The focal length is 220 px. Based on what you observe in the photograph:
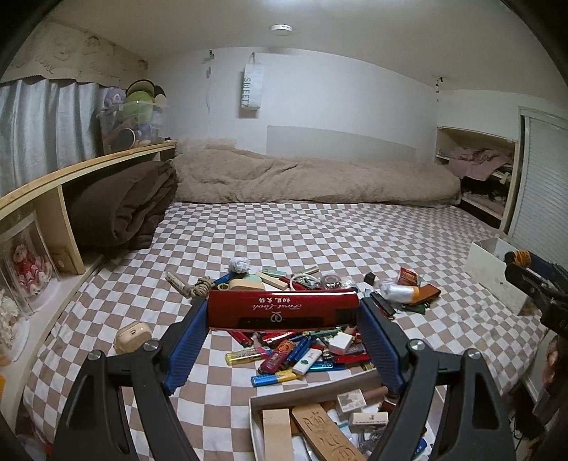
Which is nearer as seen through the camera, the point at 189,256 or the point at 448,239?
the point at 189,256

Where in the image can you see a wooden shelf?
(53,184)

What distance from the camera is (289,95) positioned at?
1122 mm

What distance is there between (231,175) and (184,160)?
267 mm

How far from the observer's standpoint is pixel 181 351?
69 mm

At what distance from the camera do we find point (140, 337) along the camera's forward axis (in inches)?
11.56

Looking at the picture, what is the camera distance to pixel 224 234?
75.3 centimetres

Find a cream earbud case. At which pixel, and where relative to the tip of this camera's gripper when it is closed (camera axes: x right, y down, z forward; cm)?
(132, 335), offset (-25.1, 12.1, 15.1)

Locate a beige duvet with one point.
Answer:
(312, 180)

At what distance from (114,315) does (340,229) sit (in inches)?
31.16

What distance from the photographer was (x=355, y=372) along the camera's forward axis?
30.6 centimetres

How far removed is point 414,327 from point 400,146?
142.4cm

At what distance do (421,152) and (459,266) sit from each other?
47.08 inches

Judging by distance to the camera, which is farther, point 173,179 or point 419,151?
point 419,151

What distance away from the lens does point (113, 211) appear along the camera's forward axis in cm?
42.5

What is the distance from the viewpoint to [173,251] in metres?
0.61

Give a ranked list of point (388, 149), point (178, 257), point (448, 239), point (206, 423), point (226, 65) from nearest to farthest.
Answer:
point (206, 423) → point (178, 257) → point (448, 239) → point (226, 65) → point (388, 149)

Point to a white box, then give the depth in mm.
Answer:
(280, 396), 221 mm

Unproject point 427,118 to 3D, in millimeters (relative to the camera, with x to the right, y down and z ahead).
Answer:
(1162, -987, 1234)

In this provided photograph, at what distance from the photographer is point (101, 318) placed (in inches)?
12.59

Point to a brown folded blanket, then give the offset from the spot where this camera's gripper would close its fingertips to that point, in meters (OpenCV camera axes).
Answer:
(124, 205), offset (-0.419, -0.134, 0.339)

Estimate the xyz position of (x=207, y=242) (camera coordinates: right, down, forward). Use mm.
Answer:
(-242, -2, 693)

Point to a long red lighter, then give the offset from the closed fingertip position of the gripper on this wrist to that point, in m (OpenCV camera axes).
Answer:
[282,309], offset (0.001, -0.004, -0.032)
